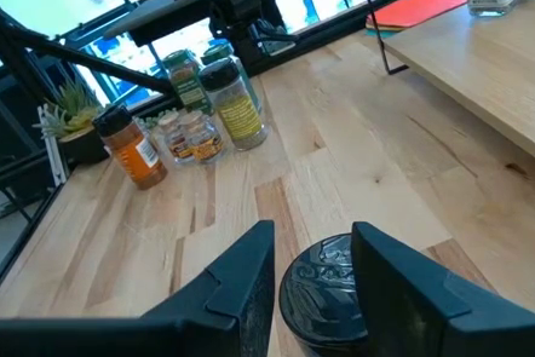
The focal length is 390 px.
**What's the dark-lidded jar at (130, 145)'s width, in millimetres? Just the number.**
42

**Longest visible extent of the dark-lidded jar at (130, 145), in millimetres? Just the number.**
108

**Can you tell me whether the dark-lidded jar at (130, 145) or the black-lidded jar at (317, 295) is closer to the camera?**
black-lidded jar

